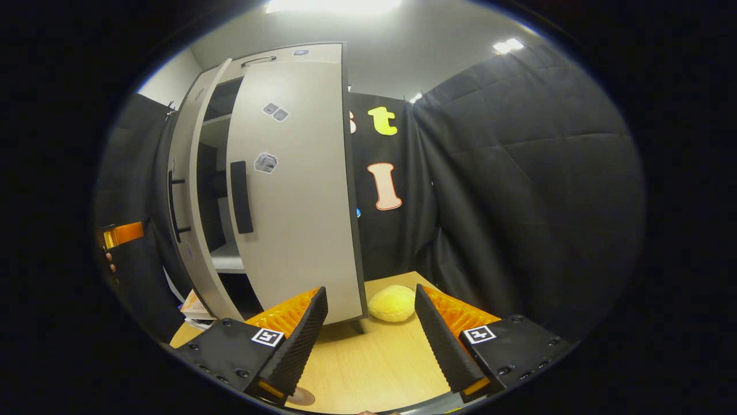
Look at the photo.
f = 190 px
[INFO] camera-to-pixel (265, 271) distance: 345 mm.
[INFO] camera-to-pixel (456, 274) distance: 939 mm.
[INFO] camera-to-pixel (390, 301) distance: 590 mm.
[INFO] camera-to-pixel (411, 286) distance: 835 mm.
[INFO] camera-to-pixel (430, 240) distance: 1114 mm.
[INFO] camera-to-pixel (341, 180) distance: 387 mm.
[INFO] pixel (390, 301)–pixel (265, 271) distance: 451 mm.
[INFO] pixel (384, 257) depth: 1044 mm.
